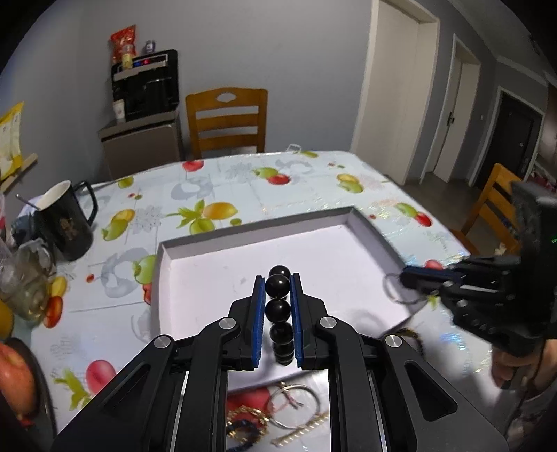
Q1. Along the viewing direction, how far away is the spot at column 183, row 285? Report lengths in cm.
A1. ~24.2 cm

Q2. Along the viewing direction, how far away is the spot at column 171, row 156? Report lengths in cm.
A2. ~88.7 cm

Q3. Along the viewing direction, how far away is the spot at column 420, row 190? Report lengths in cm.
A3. ~209.6 cm

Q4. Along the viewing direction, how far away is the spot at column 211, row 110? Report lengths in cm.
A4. ~96.7 cm

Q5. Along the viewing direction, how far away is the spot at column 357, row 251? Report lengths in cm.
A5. ~30.2 cm

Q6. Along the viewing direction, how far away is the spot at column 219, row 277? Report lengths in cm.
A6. ~25.6 cm

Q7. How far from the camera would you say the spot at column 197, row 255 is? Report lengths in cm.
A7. ~27.8 cm

